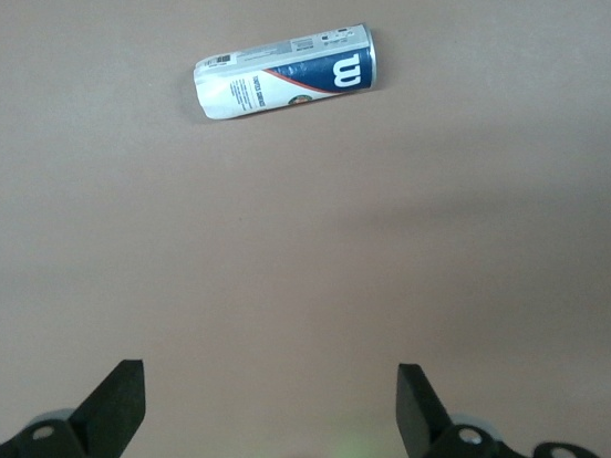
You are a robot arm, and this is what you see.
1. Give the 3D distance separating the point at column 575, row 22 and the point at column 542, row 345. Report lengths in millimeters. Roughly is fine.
A string stretched from the point at column 575, row 22 to the point at column 542, row 345 would measure 461 millimeters.
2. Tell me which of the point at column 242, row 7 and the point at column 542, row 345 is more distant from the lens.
Between the point at column 242, row 7 and the point at column 542, row 345, the more distant from the lens is the point at column 542, row 345.
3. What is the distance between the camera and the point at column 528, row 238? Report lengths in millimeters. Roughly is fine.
From the lens, the point at column 528, row 238 is about 621 millimeters away.
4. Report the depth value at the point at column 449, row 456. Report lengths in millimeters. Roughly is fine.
The z-distance from the camera to the point at column 449, row 456 is 99 millimeters.
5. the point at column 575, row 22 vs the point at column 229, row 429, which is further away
As for the point at column 575, row 22 and the point at column 229, row 429, the farther away is the point at column 229, row 429.
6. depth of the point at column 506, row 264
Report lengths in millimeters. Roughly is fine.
The point at column 506, row 264 lies at roughly 631 millimeters from the camera.
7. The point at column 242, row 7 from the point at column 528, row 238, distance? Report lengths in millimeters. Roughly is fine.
distance from the point at column 242, row 7 to the point at column 528, row 238 is roughly 505 millimeters
